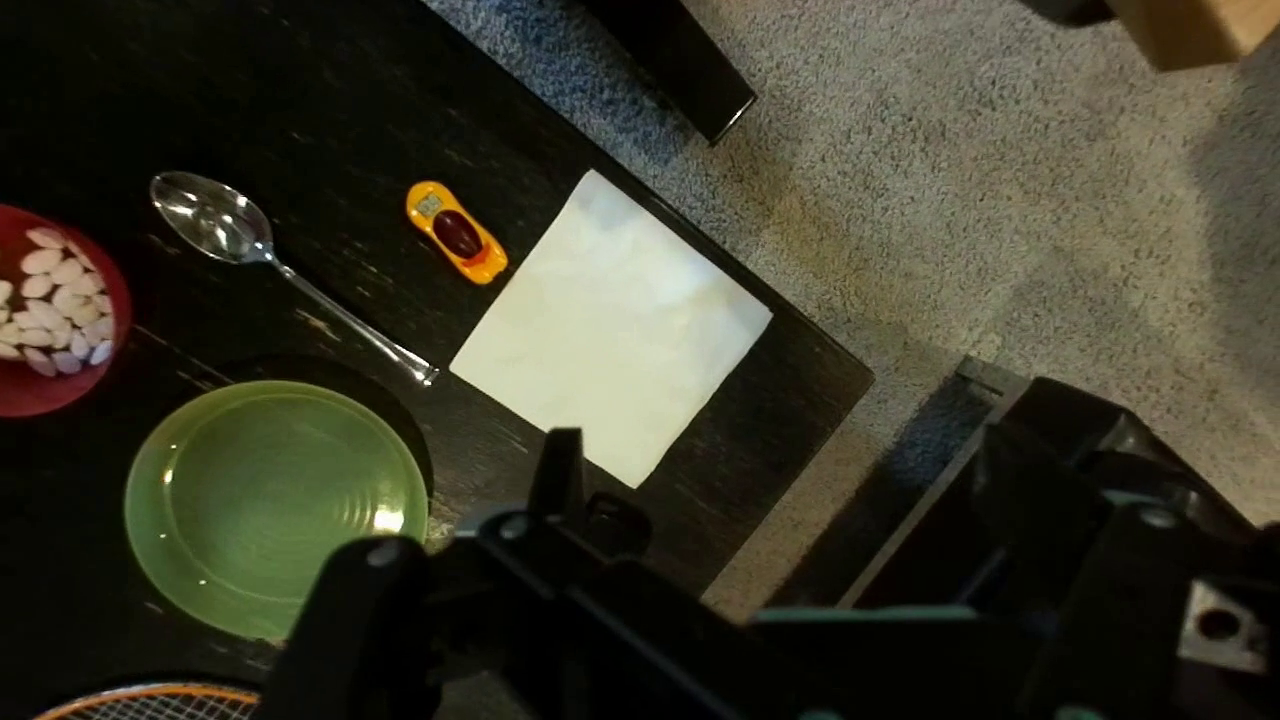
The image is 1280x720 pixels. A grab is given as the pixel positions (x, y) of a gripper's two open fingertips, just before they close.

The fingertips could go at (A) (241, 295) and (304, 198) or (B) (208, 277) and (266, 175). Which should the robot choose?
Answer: B

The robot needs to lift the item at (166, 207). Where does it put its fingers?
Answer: [[195, 261], [246, 173]]

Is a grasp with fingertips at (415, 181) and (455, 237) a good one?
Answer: No

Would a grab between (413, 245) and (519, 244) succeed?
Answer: Yes

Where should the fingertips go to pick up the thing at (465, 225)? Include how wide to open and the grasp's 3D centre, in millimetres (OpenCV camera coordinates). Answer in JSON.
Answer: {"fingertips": [[426, 258], [483, 204]], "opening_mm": 51, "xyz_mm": [-122, -86, 471]}

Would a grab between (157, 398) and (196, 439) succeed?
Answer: Yes

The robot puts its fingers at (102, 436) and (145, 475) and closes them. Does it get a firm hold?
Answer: No

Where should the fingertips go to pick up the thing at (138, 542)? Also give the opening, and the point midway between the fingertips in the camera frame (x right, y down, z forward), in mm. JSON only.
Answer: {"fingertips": [[143, 418], [187, 444]], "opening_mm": 30, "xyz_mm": [-309, 43, 474]}

